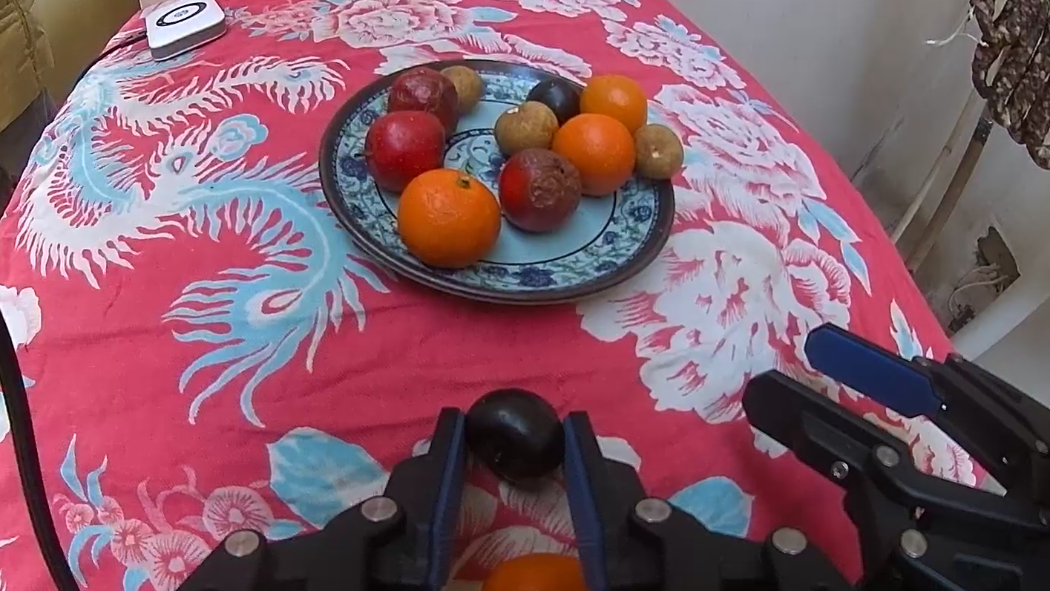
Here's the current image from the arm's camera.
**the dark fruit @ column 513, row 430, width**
Around 24 millimetres

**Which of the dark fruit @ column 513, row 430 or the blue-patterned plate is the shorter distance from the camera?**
The dark fruit

